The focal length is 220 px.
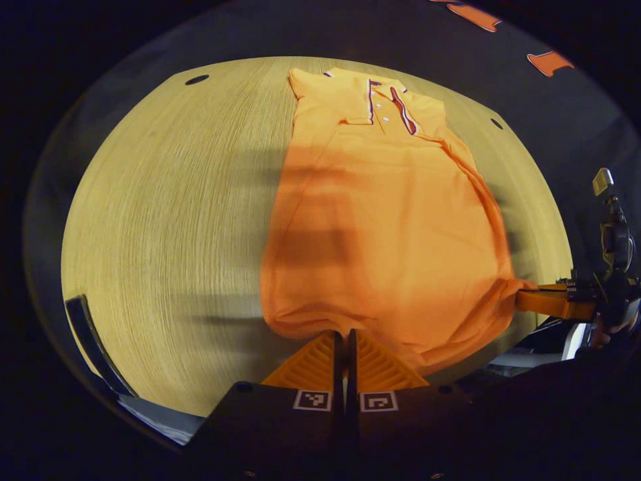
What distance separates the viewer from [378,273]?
190 mm

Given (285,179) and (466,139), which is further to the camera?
(466,139)

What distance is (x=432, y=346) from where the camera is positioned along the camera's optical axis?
172 millimetres

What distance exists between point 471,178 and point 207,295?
1.229ft

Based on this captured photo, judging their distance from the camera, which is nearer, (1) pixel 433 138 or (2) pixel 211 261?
(2) pixel 211 261

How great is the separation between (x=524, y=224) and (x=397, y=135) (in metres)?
0.31

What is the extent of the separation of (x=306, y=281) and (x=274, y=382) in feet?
0.35

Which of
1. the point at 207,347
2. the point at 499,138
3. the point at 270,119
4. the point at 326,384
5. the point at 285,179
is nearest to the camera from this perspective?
the point at 326,384

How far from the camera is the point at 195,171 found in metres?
0.20

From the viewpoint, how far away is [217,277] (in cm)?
16.9

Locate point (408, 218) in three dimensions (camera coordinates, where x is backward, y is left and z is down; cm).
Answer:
(-21.5, -9.5, -2.7)

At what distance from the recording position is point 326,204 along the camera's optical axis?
0.680 feet

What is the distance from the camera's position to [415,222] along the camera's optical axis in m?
0.21

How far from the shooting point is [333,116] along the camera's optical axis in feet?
0.82

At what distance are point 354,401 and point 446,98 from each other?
27.41 inches

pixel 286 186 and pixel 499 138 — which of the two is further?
pixel 499 138

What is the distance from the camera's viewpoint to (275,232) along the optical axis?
191 mm

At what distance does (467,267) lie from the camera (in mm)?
206

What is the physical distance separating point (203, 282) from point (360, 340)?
139 millimetres

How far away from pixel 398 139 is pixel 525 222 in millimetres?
310

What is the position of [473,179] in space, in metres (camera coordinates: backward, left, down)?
(-0.251, -0.228, -0.109)

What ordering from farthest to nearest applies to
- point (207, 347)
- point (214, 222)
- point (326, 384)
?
point (214, 222) → point (207, 347) → point (326, 384)

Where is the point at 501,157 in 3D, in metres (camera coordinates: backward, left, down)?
(-0.325, -0.410, -0.226)
